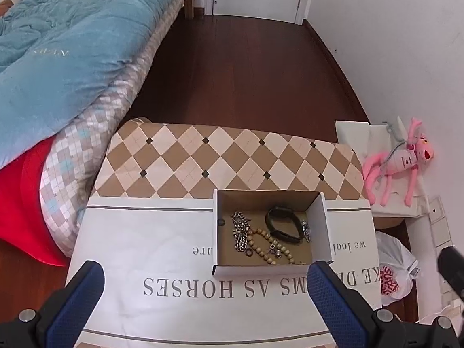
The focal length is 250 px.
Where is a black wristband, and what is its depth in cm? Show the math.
Location: (277, 212)
Endpoints: (279, 239), (290, 208)
Size in pixels = √((290 - 279)² + (239 - 208)²) = 33 px
Physical size ≈ 5.6 cm
Depth = focal length · physical size / size in pixels = 250 · 5.6 / 33 = 42.4 cm
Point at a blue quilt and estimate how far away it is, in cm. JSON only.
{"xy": [16, 84], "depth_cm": 37.9}
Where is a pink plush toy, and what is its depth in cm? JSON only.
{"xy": [401, 159], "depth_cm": 71.5}
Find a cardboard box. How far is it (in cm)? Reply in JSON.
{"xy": [308, 204], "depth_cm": 41.2}
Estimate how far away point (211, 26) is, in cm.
174.8
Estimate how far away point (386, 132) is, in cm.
84.4
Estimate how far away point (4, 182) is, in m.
0.405
